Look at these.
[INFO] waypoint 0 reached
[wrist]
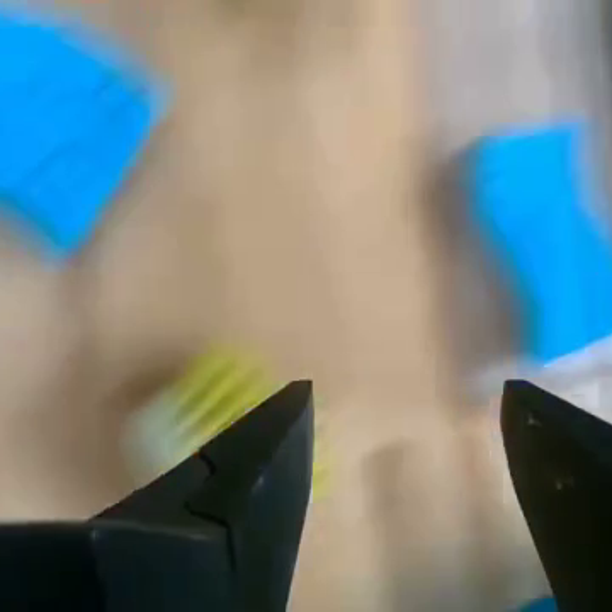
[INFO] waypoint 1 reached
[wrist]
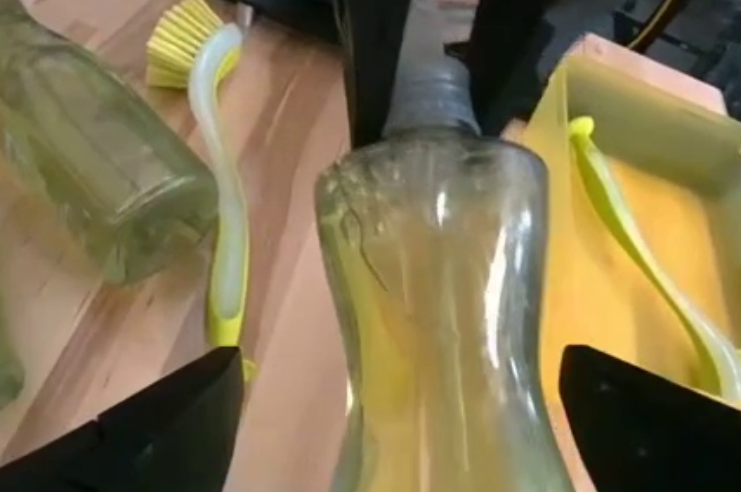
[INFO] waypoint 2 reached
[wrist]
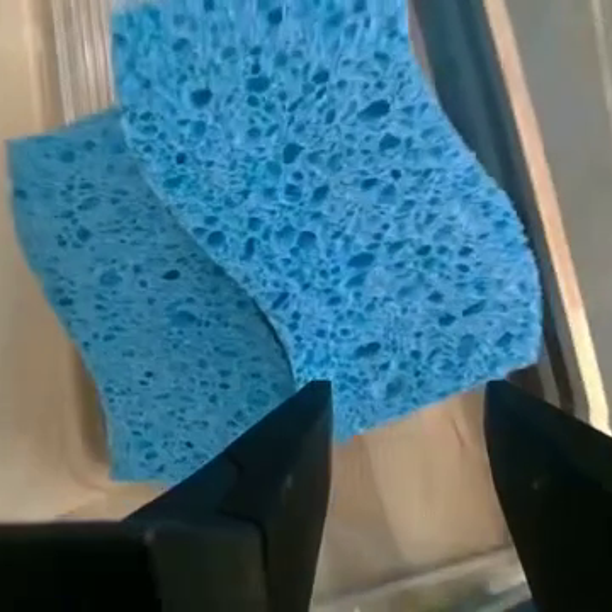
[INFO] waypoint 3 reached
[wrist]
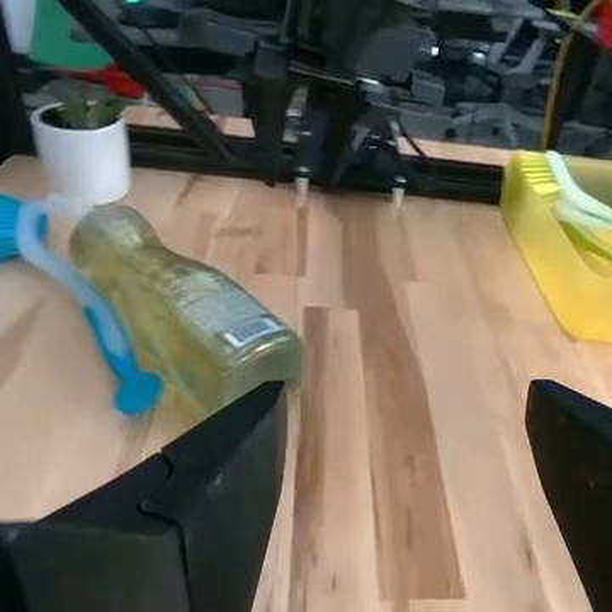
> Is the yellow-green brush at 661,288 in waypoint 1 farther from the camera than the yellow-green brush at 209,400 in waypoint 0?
Yes.
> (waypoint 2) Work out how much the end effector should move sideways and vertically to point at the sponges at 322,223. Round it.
Left by 2 centimetres, up by 3 centimetres.
